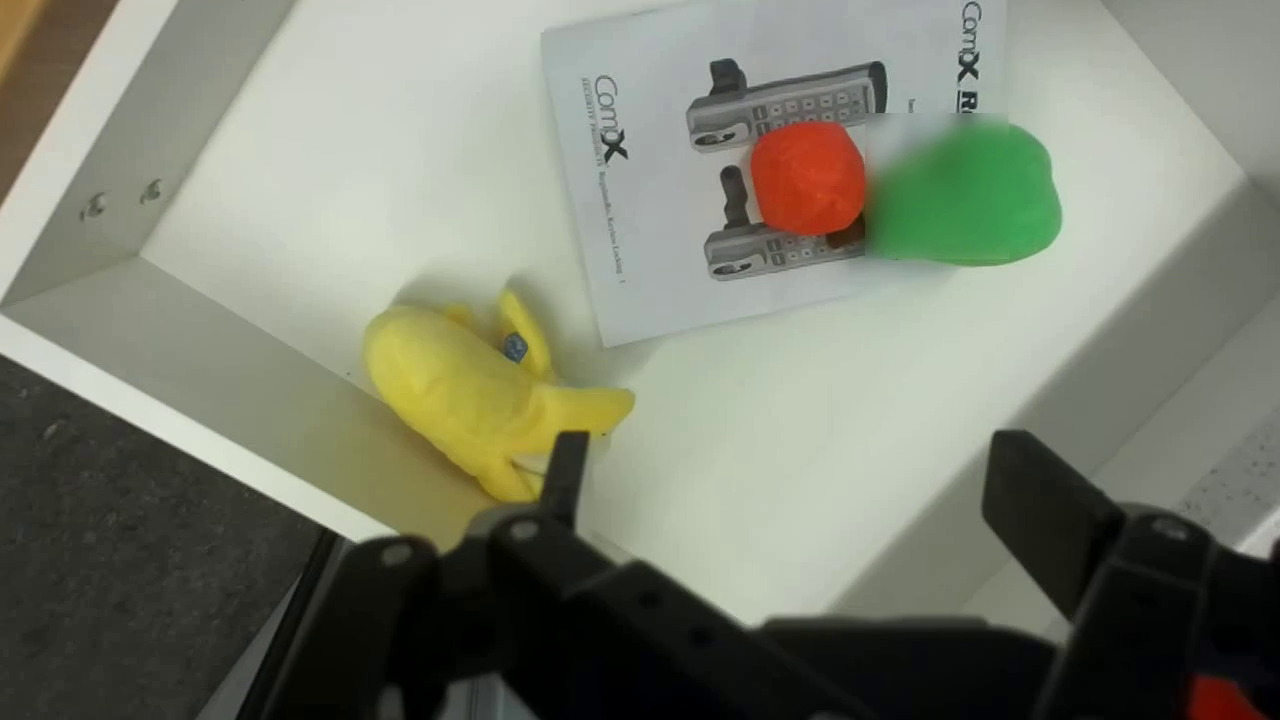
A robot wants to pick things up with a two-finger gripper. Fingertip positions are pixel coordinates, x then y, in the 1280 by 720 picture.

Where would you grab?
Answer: [[782, 253], [826, 94]]

